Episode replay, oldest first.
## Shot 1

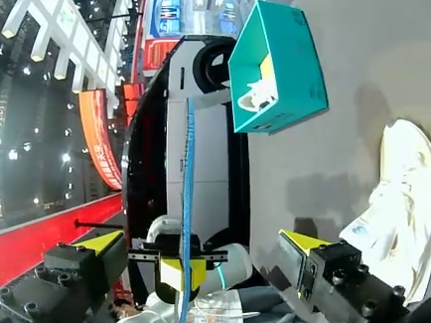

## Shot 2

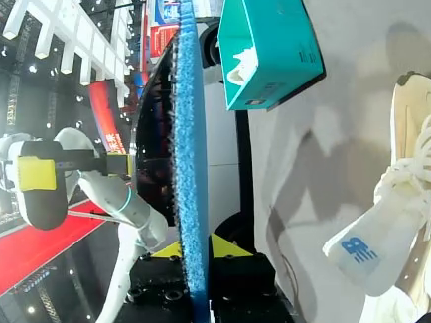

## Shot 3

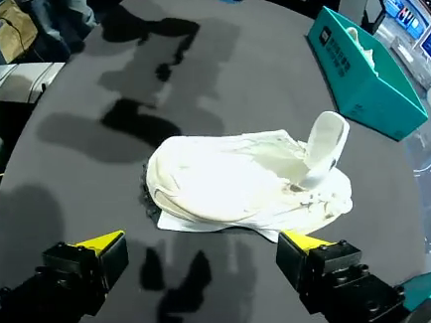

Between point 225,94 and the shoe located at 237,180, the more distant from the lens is point 225,94.
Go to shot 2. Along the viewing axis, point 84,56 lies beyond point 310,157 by 5.0 metres.
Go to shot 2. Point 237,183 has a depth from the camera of 2.7 metres.
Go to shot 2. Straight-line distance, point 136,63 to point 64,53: 2.6 metres.
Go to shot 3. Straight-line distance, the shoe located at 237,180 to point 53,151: 0.3 metres.
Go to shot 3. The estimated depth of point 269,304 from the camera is 0.2 metres.
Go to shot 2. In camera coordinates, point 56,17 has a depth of 3.8 metres.
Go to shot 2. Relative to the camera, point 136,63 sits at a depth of 6.4 metres.
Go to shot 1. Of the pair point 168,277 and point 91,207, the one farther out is point 91,207.
